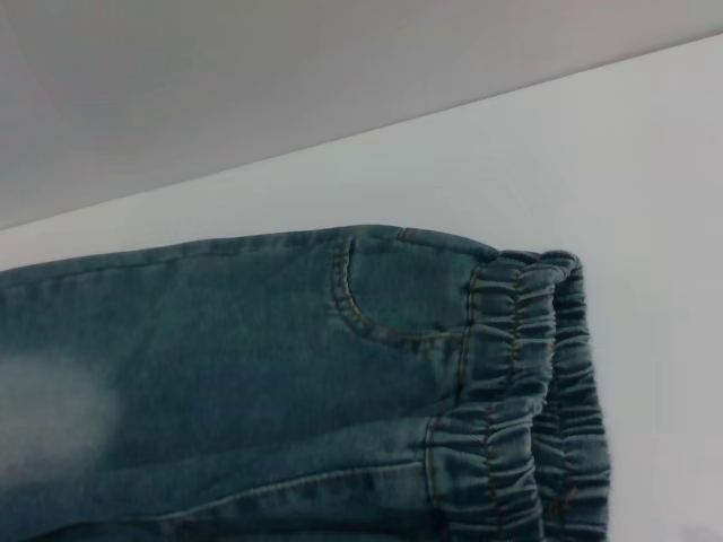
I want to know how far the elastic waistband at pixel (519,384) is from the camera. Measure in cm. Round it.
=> 30 cm
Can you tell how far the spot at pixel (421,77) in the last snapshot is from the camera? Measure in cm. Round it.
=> 43 cm
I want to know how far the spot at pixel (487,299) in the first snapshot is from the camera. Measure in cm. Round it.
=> 33 cm
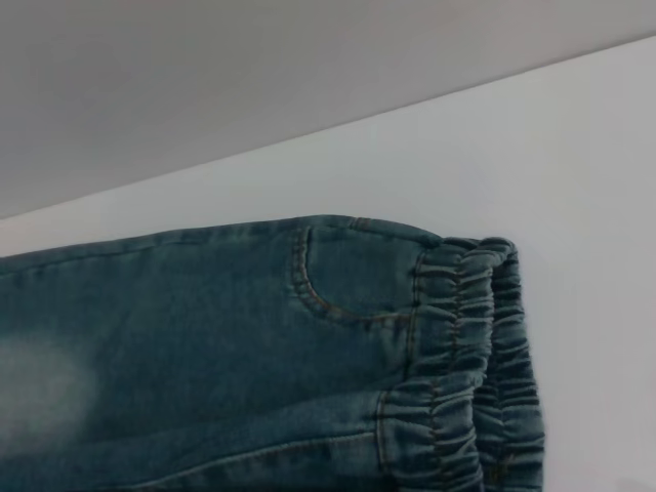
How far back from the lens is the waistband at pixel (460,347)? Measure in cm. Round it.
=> 30 cm
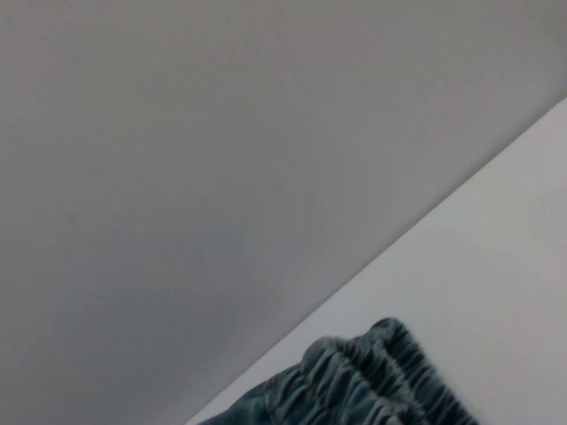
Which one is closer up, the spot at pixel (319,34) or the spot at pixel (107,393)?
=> the spot at pixel (319,34)
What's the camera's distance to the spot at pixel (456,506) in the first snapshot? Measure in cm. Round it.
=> 27 cm
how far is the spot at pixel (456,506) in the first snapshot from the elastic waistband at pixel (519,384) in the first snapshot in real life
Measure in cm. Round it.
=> 6 cm
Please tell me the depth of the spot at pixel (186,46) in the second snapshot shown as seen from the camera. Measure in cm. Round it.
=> 39 cm
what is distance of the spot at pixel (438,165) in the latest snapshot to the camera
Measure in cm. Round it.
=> 38 cm
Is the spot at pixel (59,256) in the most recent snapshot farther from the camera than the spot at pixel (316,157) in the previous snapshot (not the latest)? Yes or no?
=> no
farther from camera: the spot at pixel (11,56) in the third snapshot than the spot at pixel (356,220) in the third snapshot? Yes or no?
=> no
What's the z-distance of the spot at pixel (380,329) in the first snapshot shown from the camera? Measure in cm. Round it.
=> 35 cm
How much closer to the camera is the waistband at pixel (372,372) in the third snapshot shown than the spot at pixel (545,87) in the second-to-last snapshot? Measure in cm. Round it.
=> 11 cm
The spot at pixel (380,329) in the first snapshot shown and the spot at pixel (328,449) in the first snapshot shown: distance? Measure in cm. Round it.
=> 8 cm
